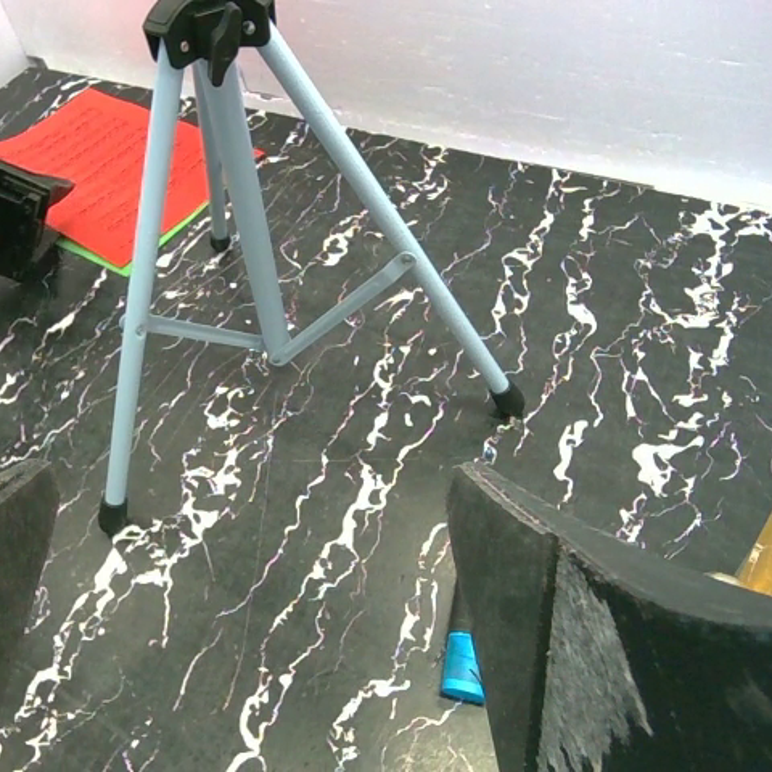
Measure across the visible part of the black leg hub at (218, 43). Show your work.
Actual size ≈ 5.5 cm
Edge pixels: (148, 43), (266, 43)
Size in the image = 266 - 148 = 118 px
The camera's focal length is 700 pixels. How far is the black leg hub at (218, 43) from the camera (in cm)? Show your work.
Depth = focal length × actual size / size in the image = 700 × 5.5 / 118 = 32.6 cm
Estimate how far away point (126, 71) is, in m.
0.884
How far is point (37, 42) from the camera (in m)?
0.930
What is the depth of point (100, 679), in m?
0.423
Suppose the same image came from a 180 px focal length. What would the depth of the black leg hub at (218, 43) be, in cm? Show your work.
Depth = focal length × actual size / size in the image = 180 × 5.5 / 118 = 8.4 cm
